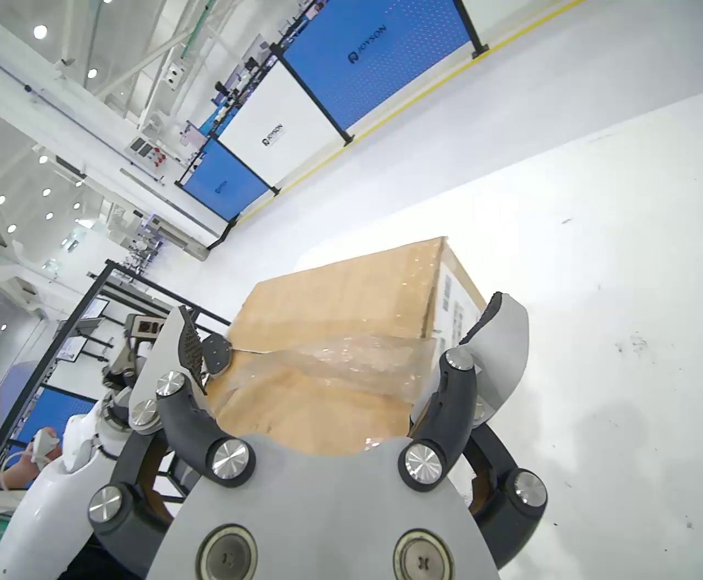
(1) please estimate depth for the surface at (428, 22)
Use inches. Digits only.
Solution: 79
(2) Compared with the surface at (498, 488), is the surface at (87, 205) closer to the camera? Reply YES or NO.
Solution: NO
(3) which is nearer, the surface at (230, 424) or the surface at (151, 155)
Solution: surface at (230, 424)
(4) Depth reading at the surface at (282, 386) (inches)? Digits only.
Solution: 11
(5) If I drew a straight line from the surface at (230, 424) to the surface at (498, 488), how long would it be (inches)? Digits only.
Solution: 12
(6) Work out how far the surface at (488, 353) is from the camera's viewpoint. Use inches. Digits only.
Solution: 3
